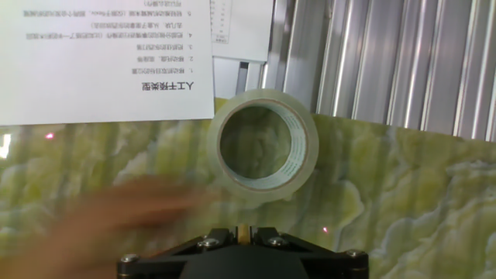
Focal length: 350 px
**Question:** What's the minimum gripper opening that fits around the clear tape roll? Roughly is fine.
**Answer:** 10 centimetres

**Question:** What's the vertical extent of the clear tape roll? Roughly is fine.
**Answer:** 6 centimetres

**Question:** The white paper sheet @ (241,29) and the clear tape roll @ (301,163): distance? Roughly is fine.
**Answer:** 15 centimetres

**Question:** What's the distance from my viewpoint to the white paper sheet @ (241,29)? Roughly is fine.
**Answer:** 36 centimetres

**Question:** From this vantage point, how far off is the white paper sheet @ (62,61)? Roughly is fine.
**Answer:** 34 centimetres

